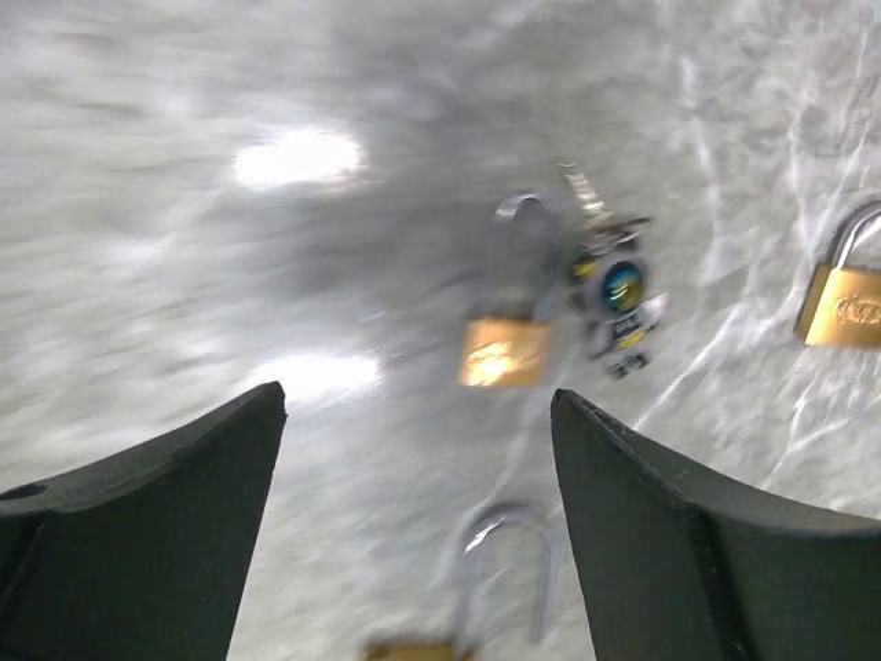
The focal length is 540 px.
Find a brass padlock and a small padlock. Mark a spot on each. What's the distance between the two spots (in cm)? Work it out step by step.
Brass padlock: pixel (840, 316), depth ~ 21.2 cm
Small padlock: pixel (505, 347), depth ~ 20.6 cm
Gap in the image plane ~ 13.5 cm
Depth gap = 21.2 - 20.6 = 0.6 cm
Straight-line distance = sqrt(gap in the image plane**2 + depth gap**2) = sqrt(13.5**2 + 0.6**2) = 13.5 cm
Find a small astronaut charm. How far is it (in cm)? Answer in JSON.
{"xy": [610, 269], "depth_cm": 18.7}
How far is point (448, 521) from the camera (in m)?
0.243
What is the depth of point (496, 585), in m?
0.259
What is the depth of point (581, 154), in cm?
19.4
